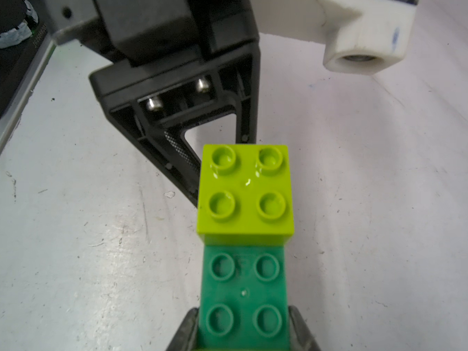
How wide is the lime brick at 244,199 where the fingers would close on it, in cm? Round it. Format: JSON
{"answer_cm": 3}
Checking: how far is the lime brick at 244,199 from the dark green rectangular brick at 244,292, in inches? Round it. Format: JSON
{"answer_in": 1}
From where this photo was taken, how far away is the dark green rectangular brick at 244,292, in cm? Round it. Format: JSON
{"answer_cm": 8}
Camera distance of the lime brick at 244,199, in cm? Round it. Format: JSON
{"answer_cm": 8}
